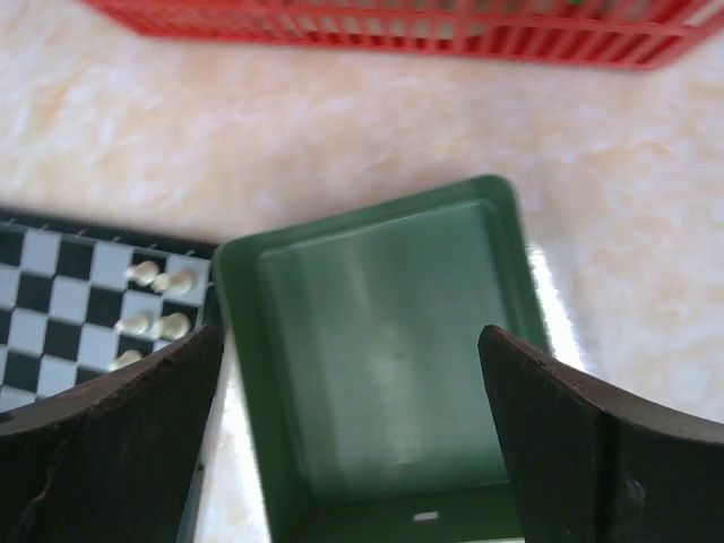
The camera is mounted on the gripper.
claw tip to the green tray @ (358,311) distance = 165 mm
